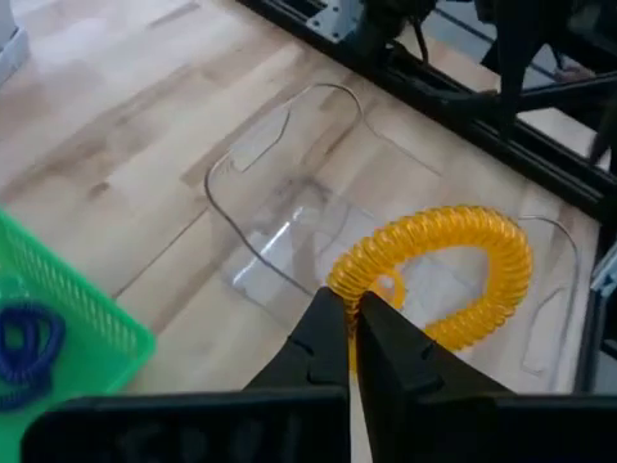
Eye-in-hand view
Prompt: Please report the distance between the lens and the spot at pixel (261, 265). (in metres) Round it.
Response: roughly 0.39 m

Prompt: How much more remote from the camera is the spot at pixel (422, 261) than the spot at pixel (160, 351)? (in metres) Round it.
Response: roughly 0.10 m

Prompt: Give the depth of the spot at pixel (39, 50) relative to the camera. (in metres) Round it.
Response: roughly 0.45 m

Prompt: From the camera, how far is the spot at pixel (304, 64)? (in metres) Round it.
Response: roughly 0.55 m

Prompt: Estimate the distance between the camera and the orange spring keychain at pixel (435, 273). (in metres) Round it.
Response: roughly 0.42 m

Prompt: For this image, is the spot at pixel (400, 423) less than 0.05 m away from the camera? Return a boolean.
Response: false

